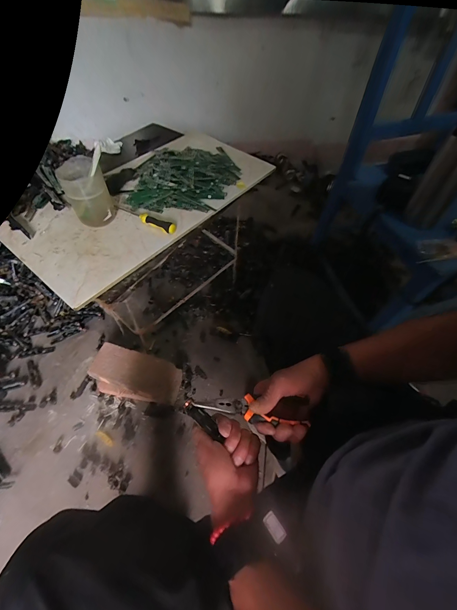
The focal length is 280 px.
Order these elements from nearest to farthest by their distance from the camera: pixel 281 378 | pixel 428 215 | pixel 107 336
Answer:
pixel 281 378
pixel 428 215
pixel 107 336

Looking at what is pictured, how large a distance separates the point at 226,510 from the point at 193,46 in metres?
1.40

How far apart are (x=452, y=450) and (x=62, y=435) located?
81.8cm

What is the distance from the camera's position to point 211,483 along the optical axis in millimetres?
314

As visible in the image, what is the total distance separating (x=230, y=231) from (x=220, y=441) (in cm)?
85.9

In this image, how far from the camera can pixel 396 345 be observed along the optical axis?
1.254 feet

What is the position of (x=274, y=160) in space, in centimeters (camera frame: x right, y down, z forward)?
(21.1, -66.3, 127.0)

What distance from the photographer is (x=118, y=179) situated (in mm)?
633

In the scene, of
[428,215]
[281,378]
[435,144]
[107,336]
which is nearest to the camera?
[281,378]

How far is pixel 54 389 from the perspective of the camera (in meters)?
0.79

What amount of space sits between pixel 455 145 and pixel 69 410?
1.03m

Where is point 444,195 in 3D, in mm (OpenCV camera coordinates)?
(429, -216, 548)

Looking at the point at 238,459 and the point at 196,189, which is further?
the point at 196,189

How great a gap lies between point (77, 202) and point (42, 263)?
131 millimetres

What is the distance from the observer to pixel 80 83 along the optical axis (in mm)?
1152

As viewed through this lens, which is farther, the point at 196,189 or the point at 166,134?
the point at 166,134

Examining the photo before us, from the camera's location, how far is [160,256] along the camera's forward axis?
53.5 cm

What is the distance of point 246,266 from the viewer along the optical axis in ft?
3.24

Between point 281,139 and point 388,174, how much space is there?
2.154 feet

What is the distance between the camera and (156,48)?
107.5 cm

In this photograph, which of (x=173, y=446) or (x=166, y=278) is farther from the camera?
(x=166, y=278)

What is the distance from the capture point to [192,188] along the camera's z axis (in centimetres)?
61.6

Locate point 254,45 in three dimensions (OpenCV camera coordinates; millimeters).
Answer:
(88, -872, 930)
